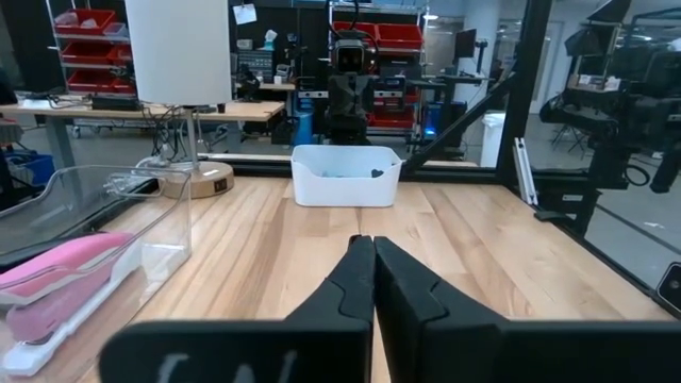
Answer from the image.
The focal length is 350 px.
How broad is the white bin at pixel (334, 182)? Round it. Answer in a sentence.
The white bin at pixel (334, 182) has a width of 7 inches.

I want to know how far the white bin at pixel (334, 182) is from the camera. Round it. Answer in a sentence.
The white bin at pixel (334, 182) sits 24 inches from the camera.

